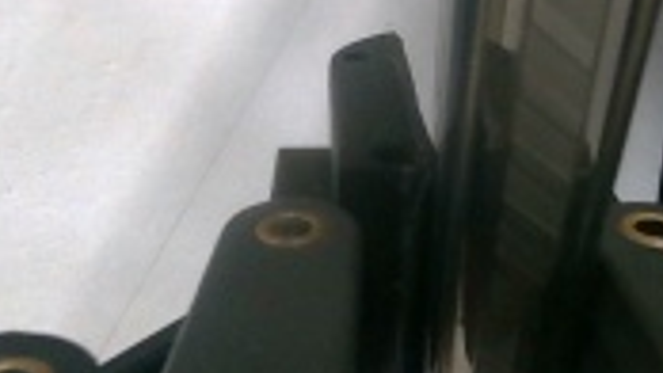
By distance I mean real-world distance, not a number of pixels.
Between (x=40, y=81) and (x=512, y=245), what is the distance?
0.129 meters

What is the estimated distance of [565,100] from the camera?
0.069 meters

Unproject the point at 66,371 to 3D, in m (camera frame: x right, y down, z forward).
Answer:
(-0.021, 0.015, 0.067)

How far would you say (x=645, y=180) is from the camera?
0.226 metres

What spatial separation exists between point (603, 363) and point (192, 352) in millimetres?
42

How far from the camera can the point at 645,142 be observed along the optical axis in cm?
23.3

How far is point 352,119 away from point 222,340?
39 millimetres

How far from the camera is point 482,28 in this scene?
0.068 m

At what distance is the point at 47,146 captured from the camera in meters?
0.170

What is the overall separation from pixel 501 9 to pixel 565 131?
13 mm

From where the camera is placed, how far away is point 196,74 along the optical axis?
191mm

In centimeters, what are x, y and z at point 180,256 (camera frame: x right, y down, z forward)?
(-3.0, 1.4, 16.8)

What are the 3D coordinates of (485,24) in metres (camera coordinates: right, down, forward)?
(0.013, -0.013, 0.067)

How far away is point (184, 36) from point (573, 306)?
136mm

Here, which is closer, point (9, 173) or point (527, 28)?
point (527, 28)

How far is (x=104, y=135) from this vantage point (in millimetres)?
176

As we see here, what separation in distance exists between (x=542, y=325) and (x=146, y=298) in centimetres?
9.6

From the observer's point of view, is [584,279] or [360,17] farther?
[360,17]

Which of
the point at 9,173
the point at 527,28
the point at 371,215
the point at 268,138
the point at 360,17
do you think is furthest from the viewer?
the point at 360,17

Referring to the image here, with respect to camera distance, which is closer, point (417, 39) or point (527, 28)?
point (527, 28)

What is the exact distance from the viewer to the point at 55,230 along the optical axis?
162mm

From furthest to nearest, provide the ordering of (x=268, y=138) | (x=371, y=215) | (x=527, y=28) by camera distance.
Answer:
(x=268, y=138)
(x=371, y=215)
(x=527, y=28)

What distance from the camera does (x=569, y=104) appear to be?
0.070 metres
